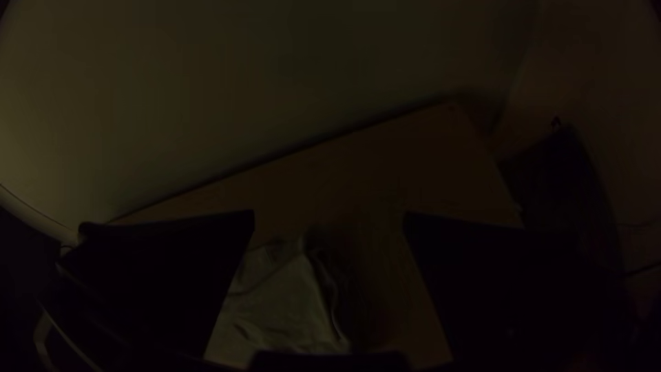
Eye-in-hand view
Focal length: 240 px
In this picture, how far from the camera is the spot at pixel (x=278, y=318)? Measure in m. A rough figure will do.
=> 0.31 metres
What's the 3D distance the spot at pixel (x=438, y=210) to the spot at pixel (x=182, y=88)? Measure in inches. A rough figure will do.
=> 17 inches
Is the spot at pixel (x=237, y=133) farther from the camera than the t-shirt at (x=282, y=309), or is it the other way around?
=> The spot at pixel (x=237, y=133)
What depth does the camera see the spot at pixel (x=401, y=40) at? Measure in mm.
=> 327 millimetres
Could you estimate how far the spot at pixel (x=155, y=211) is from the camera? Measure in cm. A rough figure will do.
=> 49 centimetres
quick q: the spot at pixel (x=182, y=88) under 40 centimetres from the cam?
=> Yes
